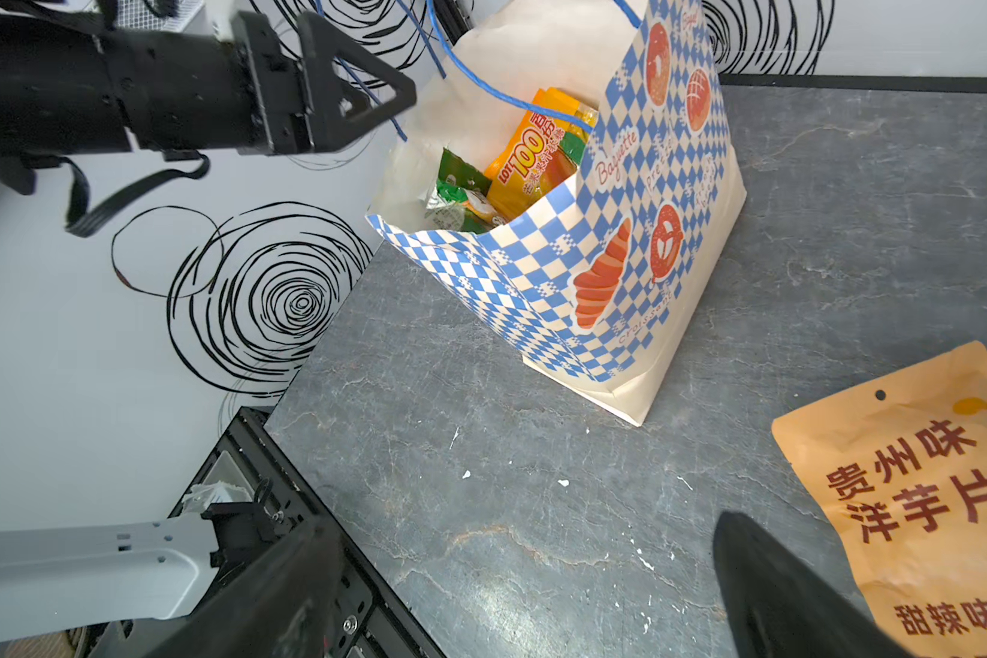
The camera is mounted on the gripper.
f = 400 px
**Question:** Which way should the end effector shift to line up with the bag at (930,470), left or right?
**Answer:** right

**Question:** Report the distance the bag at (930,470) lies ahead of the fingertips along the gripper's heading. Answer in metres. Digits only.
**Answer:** 0.139

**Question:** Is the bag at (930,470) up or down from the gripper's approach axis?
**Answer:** down

